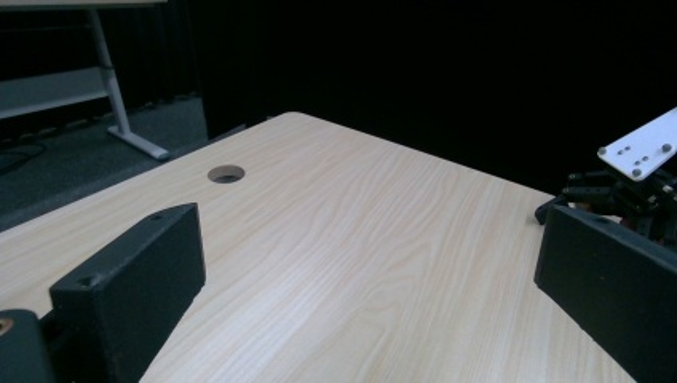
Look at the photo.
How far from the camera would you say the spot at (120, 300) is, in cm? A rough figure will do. The depth is 6 centimeters.
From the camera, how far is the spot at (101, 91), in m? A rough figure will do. 1.78 meters, roughly.
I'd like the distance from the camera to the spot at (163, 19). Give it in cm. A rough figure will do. 219 centimeters from the camera.
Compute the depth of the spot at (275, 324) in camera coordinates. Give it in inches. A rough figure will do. That's 11 inches.
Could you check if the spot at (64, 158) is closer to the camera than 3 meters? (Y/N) Y
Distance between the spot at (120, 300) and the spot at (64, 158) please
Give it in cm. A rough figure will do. Somewhere around 214 centimeters.
